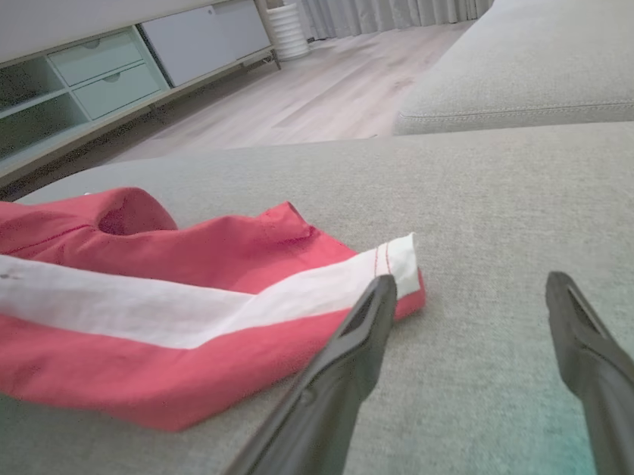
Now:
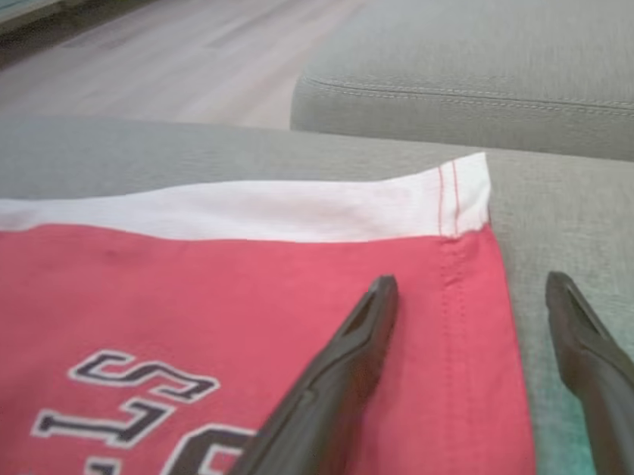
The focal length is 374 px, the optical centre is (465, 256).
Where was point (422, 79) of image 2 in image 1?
[484, 104]
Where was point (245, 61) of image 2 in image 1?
[310, 133]
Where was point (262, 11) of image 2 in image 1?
[316, 95]
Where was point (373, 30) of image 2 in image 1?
[444, 81]
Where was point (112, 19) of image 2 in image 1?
[192, 114]
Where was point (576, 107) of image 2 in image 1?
[589, 106]
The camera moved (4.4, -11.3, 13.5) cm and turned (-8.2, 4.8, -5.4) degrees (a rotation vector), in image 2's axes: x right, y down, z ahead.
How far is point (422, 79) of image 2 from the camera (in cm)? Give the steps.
Same point in image 1: (484, 104)
Lens distortion: small
Corrected for the turn = (484, 104) rotated by (8.2, -4.8, 5.4) degrees = (471, 39)
Disparity in x = 471 − 422 = 49 px
Pixels from centre = 471 − 465 = 6 px
Depth = (focal length × move right − pixels from centre × move ahead) / disparity = (374 × 4.4 − 6 × 13.5) / 49 = (1645.6 − 81) / 49 = 1564.6 / 49 = 31.9 cm
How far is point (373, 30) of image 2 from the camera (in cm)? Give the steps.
Same point in image 1: (444, 81)
Lens distortion: small
Corrected for the turn = (444, 81) rotated by (8.2, -4.8, 5.4) degrees = (430, 6)
Disparity in x = 430 − 373 = 57 px
Pixels from centre = 430 − 465 = -35 px
Depth = (focal length × move right − pixels from centre × move ahead) / disparity = (374 × 4.4 − (-35) × 13.5) / 57 = (1645.6 − (-472.5)) / 57 = 2118.1 / 57 = 37.2 cm
